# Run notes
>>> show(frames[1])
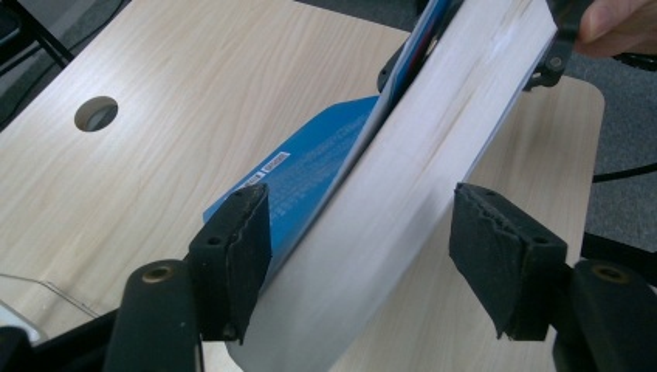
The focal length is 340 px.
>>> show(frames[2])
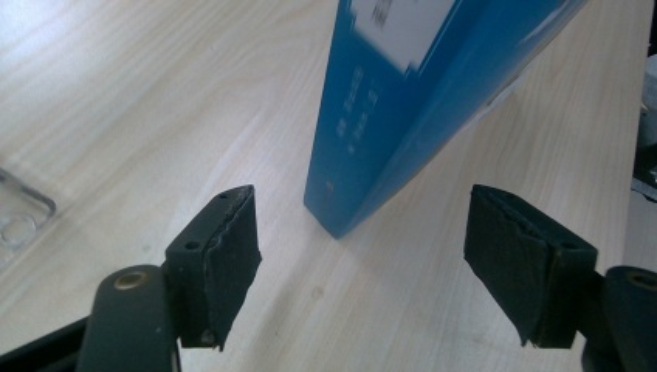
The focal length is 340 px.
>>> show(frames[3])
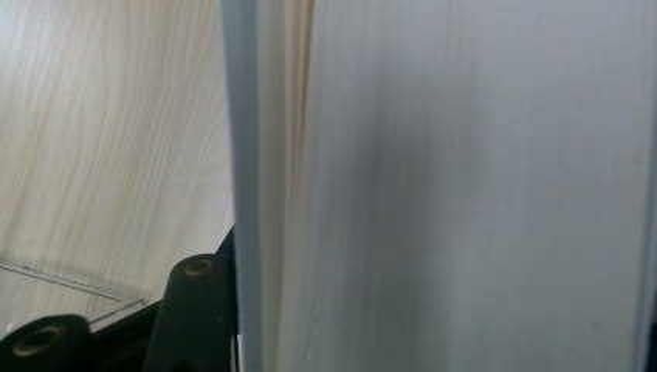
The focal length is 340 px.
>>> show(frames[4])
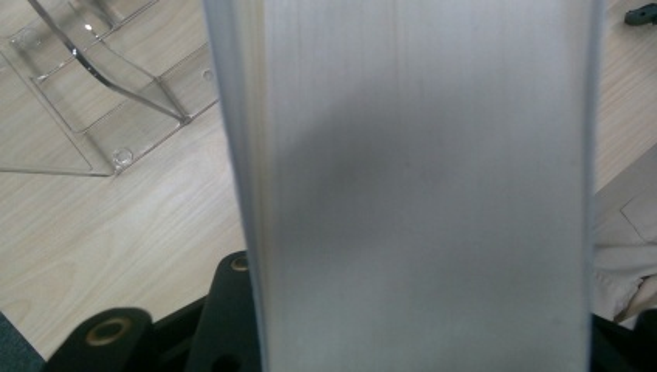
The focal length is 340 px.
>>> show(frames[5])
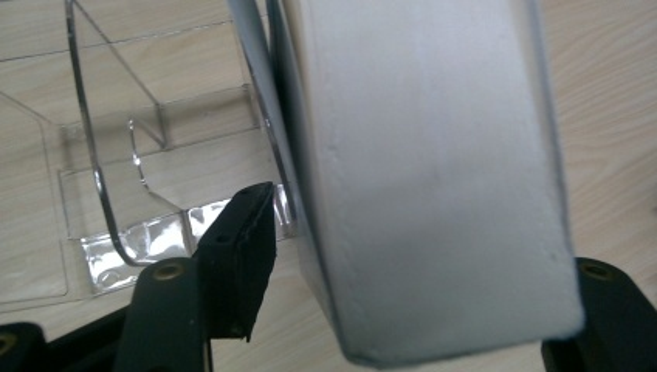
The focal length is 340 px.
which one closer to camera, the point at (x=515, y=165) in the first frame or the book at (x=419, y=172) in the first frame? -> The closer one is the book at (x=419, y=172) in the first frame.
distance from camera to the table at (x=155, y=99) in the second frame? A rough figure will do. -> Maybe 191 millimeters.
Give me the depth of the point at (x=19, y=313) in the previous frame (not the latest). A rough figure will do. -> Maybe 293 millimeters.
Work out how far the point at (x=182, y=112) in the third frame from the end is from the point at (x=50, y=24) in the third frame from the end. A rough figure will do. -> They're about 145 millimeters apart.
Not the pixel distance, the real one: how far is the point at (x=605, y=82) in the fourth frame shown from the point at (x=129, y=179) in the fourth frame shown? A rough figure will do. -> Somewhere around 446 millimeters.
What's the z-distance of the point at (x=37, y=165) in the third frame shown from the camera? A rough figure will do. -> 284 millimeters.
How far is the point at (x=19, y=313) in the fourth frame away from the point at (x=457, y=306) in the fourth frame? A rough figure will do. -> Somewhere around 385 millimeters.
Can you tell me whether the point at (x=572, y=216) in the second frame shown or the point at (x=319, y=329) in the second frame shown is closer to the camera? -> The closer one is the point at (x=319, y=329) in the second frame shown.
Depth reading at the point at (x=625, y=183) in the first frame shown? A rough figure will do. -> Depth: 1031 millimeters.
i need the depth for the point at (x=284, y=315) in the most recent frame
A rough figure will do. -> That's 262 millimeters.
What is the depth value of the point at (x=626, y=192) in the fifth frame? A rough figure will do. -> It's roughly 329 millimeters from the lens.
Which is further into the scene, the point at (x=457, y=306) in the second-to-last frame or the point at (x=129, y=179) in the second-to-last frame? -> The point at (x=129, y=179) in the second-to-last frame is further.
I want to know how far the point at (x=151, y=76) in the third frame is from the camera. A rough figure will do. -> About 288 millimeters.
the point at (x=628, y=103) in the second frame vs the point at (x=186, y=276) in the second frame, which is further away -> The point at (x=628, y=103) in the second frame, it's more distant.
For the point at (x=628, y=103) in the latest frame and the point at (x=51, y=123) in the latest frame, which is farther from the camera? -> The point at (x=628, y=103) in the latest frame is further.
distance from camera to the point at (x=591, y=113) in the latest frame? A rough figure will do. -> 344 millimeters from the camera.
